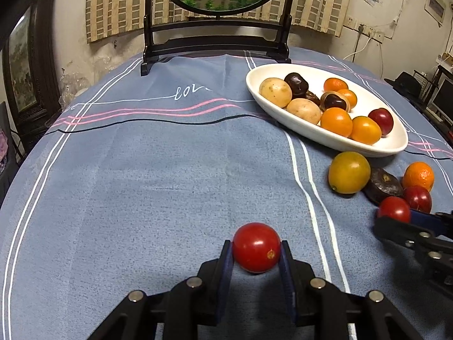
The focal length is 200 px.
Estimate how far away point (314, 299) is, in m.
0.072
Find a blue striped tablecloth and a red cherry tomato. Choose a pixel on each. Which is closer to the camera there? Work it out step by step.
Blue striped tablecloth: at (159, 185), depth ≈ 15.0 cm
Red cherry tomato: at (257, 247), depth ≈ 10.6 cm
Depths: 10.6 < 15.0
Closer to the camera: red cherry tomato
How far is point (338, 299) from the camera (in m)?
0.066
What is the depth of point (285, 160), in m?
0.185
